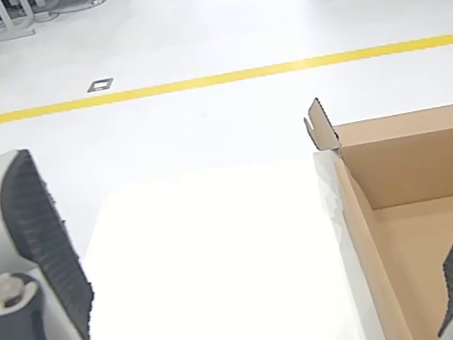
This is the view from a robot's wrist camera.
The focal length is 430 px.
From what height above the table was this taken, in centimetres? The camera is at 30.8 cm.
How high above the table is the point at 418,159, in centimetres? It's 3.6 cm up.
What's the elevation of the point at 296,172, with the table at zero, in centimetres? Its height is 0.0 cm.
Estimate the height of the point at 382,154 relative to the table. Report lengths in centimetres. It's 4.6 cm up.
